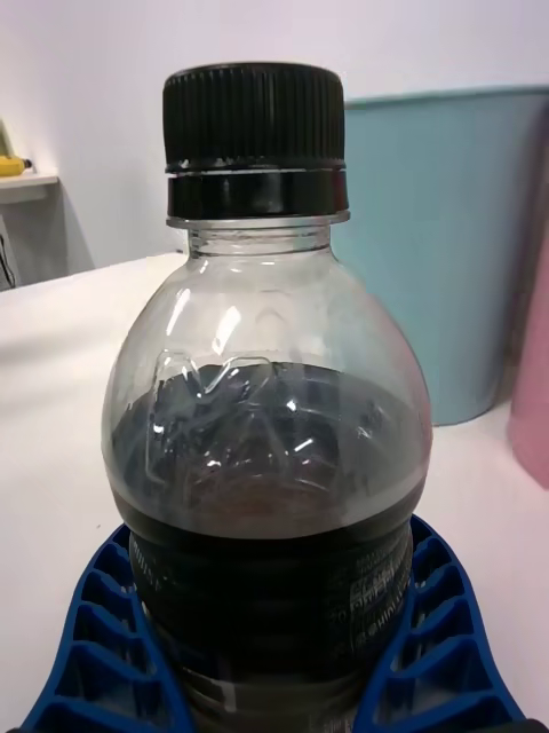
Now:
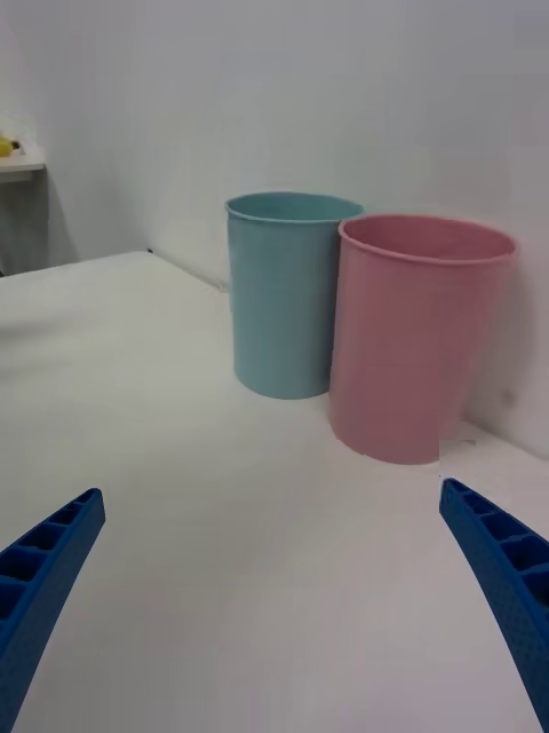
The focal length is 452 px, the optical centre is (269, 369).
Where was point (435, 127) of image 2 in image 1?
out of view
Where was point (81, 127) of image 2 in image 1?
[93, 120]
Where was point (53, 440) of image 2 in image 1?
[46, 525]
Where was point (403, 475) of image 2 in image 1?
out of view
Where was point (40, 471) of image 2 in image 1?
[17, 595]
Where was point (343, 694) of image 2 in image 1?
out of view
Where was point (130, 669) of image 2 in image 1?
out of view
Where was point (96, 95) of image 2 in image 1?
[107, 73]
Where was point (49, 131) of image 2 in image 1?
[60, 136]
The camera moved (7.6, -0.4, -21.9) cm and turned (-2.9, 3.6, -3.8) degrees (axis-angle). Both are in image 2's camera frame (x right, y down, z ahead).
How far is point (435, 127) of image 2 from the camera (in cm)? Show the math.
Match in image 1: out of view, so can't triangulate
Depth by eye ~ 46.5 cm
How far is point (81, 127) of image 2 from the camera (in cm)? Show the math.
Match in image 1: (93, 120)
Lens distortion: small
With the camera's turn undone = (93, 120) rotated by (2.9, -3.6, 3.8) degrees = (72, 69)
Shift in y = 69 - 127 = -58 px
Pixels from centre = 69 - 369 = -300 px
Depth = (focal length * move down - pixels from centre * move ahead) / shift = (452 * (-0.4) - (-300) * (-21.9)) / (-58) = (-180.8 - 6570) / (-58) = -6750.8 / (-58) = 116.4 cm
